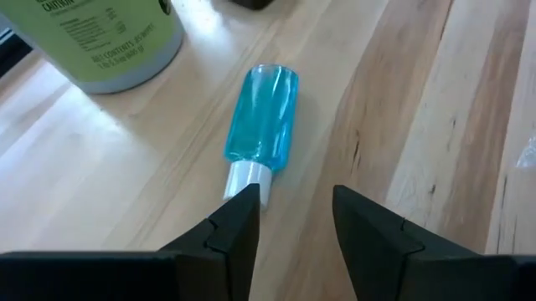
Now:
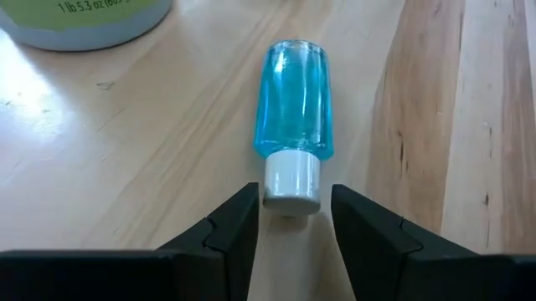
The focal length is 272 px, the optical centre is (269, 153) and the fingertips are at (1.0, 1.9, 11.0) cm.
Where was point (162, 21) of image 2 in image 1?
[175, 56]
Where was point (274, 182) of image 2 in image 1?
[230, 188]
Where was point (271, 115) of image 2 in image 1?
[238, 131]
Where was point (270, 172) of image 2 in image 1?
[231, 180]
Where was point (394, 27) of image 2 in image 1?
[372, 28]
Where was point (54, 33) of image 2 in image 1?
[101, 83]
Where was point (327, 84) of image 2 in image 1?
[293, 98]
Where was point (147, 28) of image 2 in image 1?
[164, 64]
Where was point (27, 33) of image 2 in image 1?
[87, 85]
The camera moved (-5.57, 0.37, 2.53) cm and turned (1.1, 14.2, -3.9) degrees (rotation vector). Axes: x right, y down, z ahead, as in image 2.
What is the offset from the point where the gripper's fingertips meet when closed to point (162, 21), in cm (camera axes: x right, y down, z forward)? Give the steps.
Same point in image 1: (175, 56)
Lens distortion: small
Without the rotation = (175, 56) rotated by (-1.1, -14.2, 3.9) degrees = (100, 41)
Shift in x = 100 - 162 = -62 px
Pixels from centre = 100 - 269 = -169 px
Depth = (focal length * move right - pixels from centre * move ahead) / shift = (272 * (-5.57) - (-169) * 2.53) / (-62) = (-1515.04 - (-427.57)) / (-62) = -1087.47 / (-62) = 17.5 cm
Right of the camera = (x - centre x) * depth / focal length = (162 - 269) * 17.5 / 272 = -6.9 cm
Down from the camera = (y - centre y) * depth / focal length = (21 - 153) * 17.5 / 272 = -8.5 cm
From the fingertips = (right, down, depth) - fingertips = (-6.9, -8.5, 17.5) - (1.0, 1.9, 11.0) = (-7.9, -10.4, 6.5) cm
Between the fingers? no
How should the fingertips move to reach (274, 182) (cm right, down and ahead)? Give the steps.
Same point in image 1: (230, 188)
Lens distortion: small
Without the rotation = (230, 188) rotated by (-1.1, -14.2, 3.9) degrees = (154, 191)
Shift in x = 154 - 274 = -120 px
Pixels from centre = 154 - 269 = -115 px
Depth = (focal length * move right - pixels from centre * move ahead) / shift = (272 * (-5.57) - (-115) * 2.53) / (-120) = (-1515.04 - (-290.95)) / (-120) = -1224.09 / (-120) = 10.2 cm
Right of the camera = (x - centre x) * depth / focal length = (274 - 269) * 10.2 / 272 = 0.2 cm
Down from the camera = (y - centre y) * depth / focal length = (182 - 153) * 10.2 / 272 = 1.1 cm
From the fingertips = (right, down, depth) - fingertips = (0.2, 1.1, 10.2) - (1.0, 1.9, 11.0) = (-0.8, -0.8, -0.8) cm
Between the fingers? maybe
